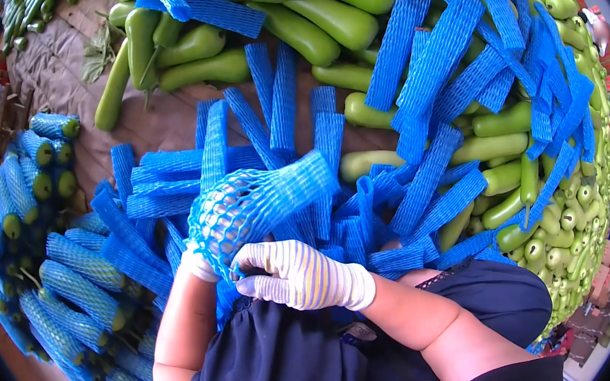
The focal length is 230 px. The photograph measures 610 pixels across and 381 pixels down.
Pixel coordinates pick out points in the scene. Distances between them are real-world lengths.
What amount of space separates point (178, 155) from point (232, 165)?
0.357 ft

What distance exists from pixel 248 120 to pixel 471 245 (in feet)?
1.94

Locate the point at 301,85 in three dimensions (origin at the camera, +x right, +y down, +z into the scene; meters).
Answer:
(-0.007, -0.219, 0.447)

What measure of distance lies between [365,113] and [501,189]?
0.35m

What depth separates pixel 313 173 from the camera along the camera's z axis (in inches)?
9.00

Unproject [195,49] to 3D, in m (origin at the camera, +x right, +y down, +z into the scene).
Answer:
(-0.197, -0.251, 0.319)

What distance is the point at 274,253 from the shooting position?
0.21 metres

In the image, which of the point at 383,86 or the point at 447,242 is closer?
the point at 383,86

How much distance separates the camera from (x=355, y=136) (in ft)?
1.54

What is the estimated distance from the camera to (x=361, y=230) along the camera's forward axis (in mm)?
426

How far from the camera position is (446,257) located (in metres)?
0.45

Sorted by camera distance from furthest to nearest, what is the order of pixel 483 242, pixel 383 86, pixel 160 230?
pixel 483 242 → pixel 160 230 → pixel 383 86

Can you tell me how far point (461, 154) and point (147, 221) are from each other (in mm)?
690

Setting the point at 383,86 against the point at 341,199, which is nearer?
the point at 383,86

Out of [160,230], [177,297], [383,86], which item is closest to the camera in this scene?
[177,297]

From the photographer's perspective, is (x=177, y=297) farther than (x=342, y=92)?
No

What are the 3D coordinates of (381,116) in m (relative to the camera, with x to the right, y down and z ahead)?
(0.152, -0.146, 0.424)

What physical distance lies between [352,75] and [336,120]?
0.10 meters

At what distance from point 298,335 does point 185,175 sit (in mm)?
327

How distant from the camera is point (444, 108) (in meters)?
0.35

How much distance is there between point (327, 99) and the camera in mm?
430

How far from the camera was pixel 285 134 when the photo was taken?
398mm

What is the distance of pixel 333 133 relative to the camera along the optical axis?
416mm
